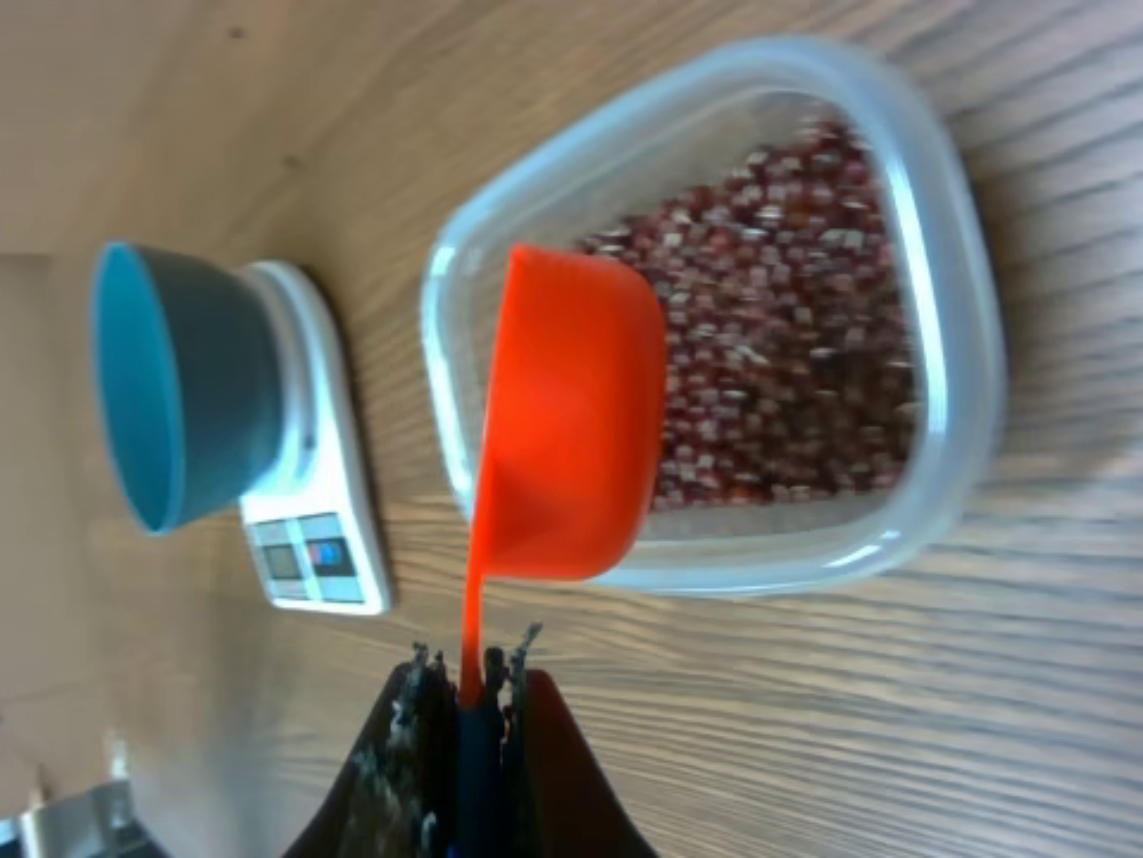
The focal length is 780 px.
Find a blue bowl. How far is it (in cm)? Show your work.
Location: (189, 382)
Opposite edges: (170, 254), (207, 512)
Apparent span = sqrt((207 - 170)**2 + (512 - 254)**2) = 261 px
True span ~ 13.7 cm
Depth = focal length * true span / apparent span = 780 * 13.7 / 261 = 40.9 cm
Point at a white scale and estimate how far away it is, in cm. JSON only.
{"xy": [305, 504], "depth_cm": 46.4}
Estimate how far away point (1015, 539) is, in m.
0.194
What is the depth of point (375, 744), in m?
0.069
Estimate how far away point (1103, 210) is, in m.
0.172
